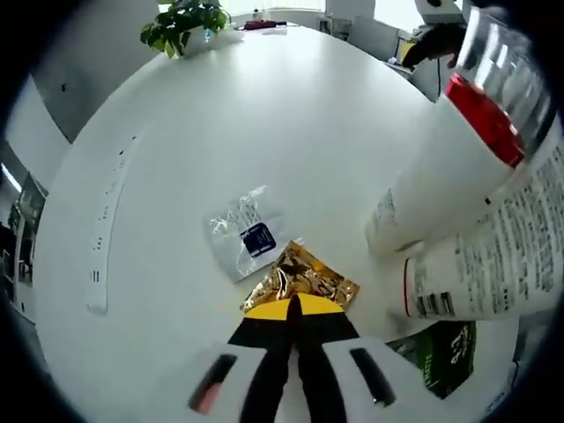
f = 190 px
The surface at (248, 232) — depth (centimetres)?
14.2 cm

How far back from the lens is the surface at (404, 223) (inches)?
3.4 in

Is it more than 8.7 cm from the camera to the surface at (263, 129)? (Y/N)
Y

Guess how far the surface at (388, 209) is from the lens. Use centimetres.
10.1 cm

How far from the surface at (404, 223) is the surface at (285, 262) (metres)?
0.083 m

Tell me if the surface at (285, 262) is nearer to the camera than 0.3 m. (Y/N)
Y

